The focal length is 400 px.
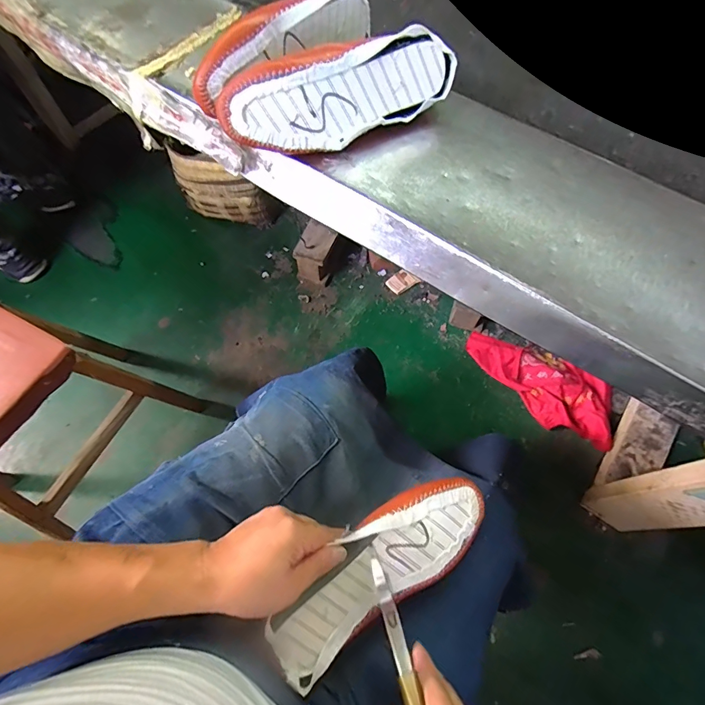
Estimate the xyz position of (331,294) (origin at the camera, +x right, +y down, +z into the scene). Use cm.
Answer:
(-6.4, -17.4, 121.8)

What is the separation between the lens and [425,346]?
1151 millimetres

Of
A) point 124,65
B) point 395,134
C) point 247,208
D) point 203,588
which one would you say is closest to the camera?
point 203,588

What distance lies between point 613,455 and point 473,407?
0.33 meters

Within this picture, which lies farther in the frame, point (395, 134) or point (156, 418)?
point (156, 418)

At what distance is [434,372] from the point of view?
110.3cm

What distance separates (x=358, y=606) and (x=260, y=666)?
0.312 feet

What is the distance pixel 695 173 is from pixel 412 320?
0.73 meters

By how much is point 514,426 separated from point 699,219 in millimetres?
703

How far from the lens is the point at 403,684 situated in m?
0.30

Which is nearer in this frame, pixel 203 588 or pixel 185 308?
pixel 203 588

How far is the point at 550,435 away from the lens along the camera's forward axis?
1.03 m

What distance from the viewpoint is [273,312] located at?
117.9 centimetres

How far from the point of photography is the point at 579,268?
0.41m

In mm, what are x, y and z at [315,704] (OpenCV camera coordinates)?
(-33, 310, 357)

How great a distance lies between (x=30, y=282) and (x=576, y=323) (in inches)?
58.39

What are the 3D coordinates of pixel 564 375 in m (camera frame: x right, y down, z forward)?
(0.558, 0.062, 1.064)

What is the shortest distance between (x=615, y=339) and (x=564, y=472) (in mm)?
744

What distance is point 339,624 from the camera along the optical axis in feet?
1.23

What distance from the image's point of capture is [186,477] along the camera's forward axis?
1.454ft

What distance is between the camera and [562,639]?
2.778ft

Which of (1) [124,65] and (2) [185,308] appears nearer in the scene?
(1) [124,65]

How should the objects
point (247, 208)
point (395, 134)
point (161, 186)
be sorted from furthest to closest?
point (161, 186) > point (247, 208) > point (395, 134)
